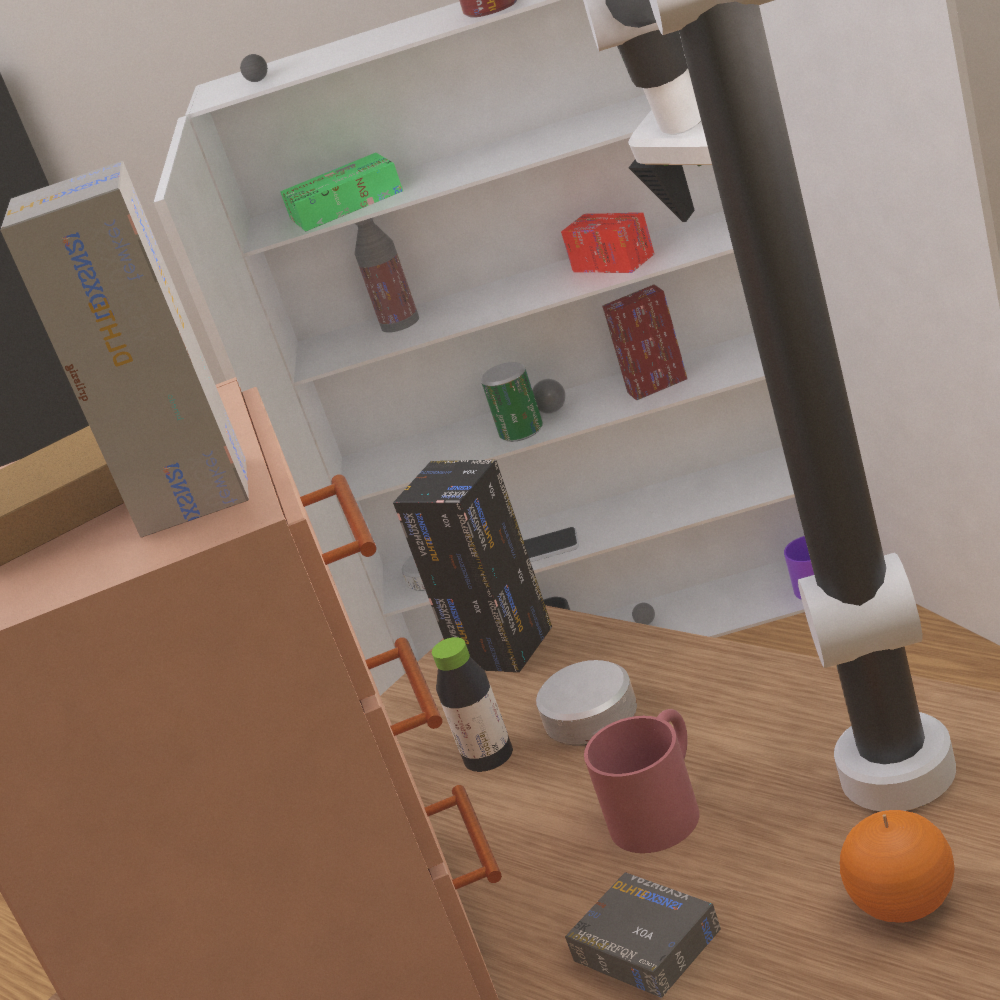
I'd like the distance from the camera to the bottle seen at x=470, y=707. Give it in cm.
149 centimeters
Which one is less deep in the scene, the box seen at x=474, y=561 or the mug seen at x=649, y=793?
The mug
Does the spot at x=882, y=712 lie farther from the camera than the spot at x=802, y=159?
No
